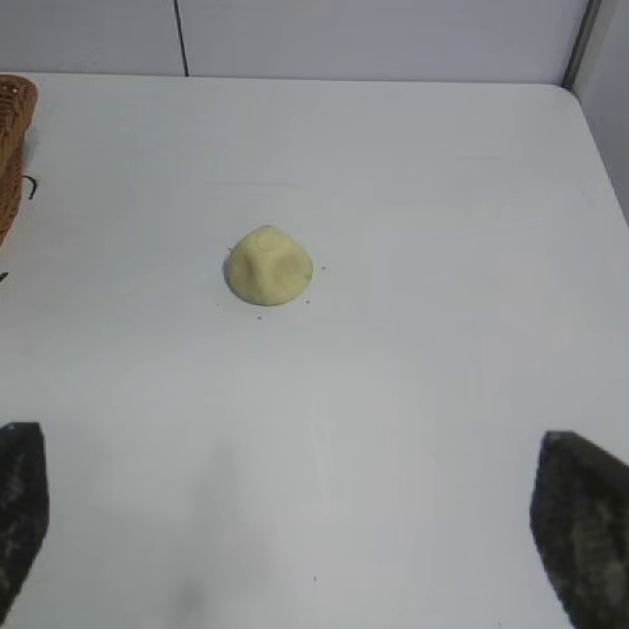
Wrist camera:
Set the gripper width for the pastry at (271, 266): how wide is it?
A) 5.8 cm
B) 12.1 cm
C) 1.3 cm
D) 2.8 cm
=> A)
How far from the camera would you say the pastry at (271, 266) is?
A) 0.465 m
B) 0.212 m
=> A)
